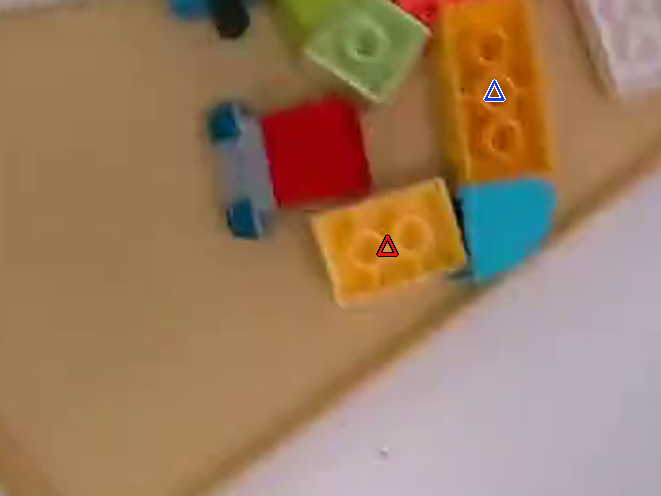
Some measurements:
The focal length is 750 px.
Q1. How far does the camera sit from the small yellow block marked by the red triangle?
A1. 260 millimeters.

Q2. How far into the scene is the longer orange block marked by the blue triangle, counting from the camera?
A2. 264 millimeters.

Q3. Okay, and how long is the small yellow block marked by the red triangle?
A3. 49 millimeters.

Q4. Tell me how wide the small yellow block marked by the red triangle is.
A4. 35 millimeters.

